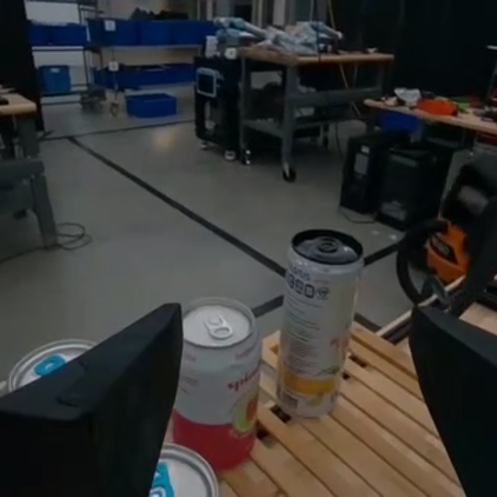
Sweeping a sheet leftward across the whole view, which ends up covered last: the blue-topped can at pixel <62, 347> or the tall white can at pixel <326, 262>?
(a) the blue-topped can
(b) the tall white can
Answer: a
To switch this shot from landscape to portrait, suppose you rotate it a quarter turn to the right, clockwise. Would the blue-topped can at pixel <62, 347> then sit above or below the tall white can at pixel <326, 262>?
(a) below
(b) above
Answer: b
